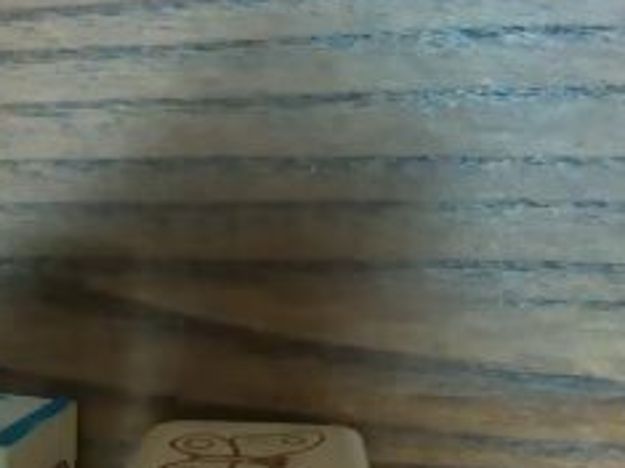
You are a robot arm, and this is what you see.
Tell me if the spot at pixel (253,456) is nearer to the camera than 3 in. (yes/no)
no
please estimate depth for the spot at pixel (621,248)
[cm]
approx. 11.9 cm
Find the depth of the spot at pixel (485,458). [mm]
approx. 120 mm
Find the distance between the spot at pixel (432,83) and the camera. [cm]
approx. 11.9 cm
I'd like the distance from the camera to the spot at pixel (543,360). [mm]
approx. 119 mm
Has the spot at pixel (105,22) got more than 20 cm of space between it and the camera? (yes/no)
no
